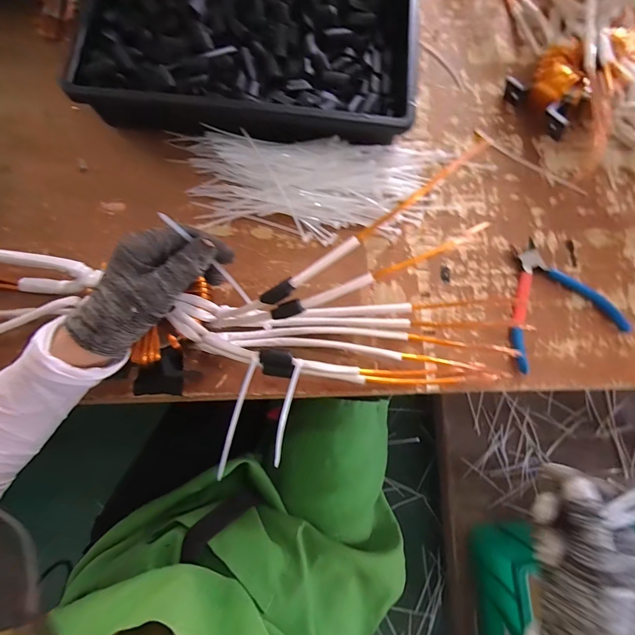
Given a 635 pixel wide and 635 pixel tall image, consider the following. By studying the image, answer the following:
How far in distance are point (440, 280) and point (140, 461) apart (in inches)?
18.91

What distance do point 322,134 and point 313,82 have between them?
2.59 inches

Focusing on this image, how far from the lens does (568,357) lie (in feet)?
1.26

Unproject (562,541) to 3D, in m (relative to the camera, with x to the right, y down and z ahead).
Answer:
(0.198, 0.181, 0.285)

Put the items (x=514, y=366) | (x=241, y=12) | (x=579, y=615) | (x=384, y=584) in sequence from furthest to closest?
(x=384, y=584)
(x=241, y=12)
(x=514, y=366)
(x=579, y=615)

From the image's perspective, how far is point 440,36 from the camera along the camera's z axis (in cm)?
47.0

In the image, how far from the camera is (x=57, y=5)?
0.44 meters

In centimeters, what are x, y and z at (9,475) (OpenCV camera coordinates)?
(-26.9, 13.8, 30.9)

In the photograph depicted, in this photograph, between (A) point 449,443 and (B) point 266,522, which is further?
(A) point 449,443

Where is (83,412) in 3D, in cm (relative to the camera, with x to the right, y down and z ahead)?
(-27.1, 11.0, 40.8)

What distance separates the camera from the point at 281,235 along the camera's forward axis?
0.41m

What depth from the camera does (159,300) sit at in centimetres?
27.2

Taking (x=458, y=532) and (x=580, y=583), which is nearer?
(x=580, y=583)

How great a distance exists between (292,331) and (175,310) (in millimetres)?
116

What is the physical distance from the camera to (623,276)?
1.341ft

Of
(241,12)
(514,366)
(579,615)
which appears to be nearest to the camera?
(579,615)

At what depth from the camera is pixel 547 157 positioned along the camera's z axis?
0.44 m

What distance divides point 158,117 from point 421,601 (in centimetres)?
128.5

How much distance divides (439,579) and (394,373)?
3.211 feet

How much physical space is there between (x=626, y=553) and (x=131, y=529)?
0.48 m

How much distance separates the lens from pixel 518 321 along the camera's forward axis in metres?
0.39

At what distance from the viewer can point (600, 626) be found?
24.9 centimetres

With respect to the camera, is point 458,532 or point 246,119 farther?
point 458,532
